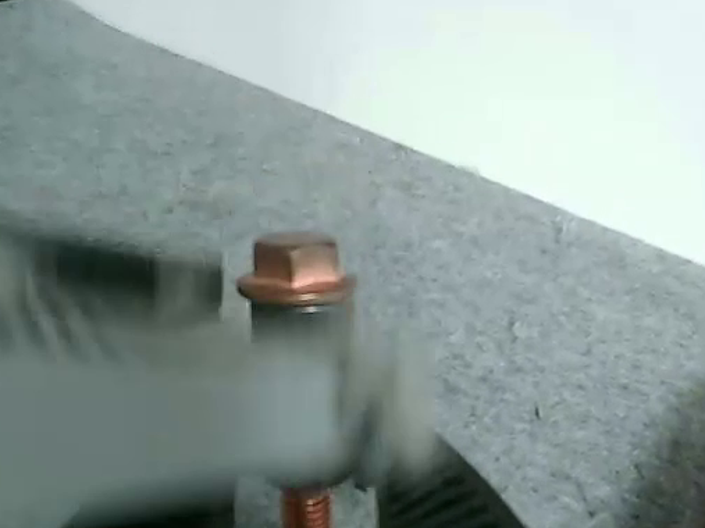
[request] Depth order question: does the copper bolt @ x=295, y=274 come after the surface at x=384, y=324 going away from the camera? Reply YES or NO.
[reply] NO
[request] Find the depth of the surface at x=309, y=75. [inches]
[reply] about 21.0 in
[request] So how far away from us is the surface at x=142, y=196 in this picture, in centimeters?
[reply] about 38.7 cm
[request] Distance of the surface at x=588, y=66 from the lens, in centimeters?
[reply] about 41.6 cm
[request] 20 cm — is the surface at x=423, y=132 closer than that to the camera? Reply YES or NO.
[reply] NO
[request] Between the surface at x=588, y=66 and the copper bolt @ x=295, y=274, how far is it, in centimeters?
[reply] about 37.2 cm
